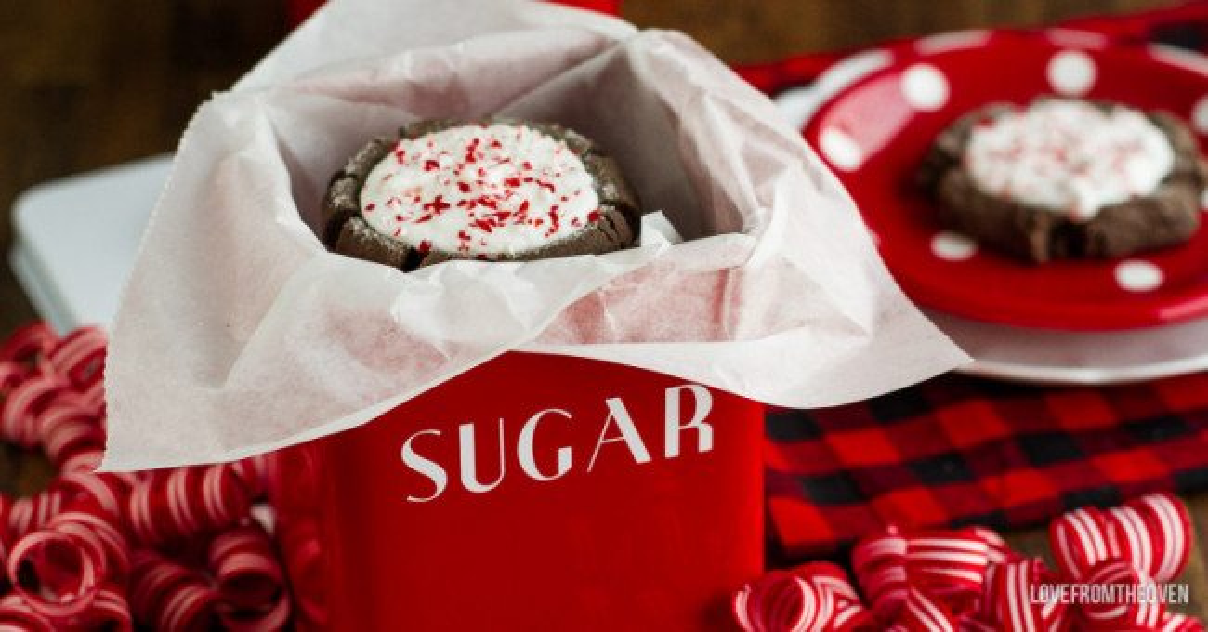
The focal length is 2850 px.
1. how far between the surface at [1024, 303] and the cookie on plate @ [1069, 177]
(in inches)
My estimate is 1.9 inches.
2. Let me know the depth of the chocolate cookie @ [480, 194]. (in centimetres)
The chocolate cookie @ [480, 194] sits about 63.8 centimetres away.
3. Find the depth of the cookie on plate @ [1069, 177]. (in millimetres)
Around 768 millimetres.
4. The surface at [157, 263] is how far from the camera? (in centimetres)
The depth is 63.1 centimetres.
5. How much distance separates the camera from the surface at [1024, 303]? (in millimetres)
Somewhere near 737 millimetres.
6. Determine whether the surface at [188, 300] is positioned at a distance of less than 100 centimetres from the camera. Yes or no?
Yes
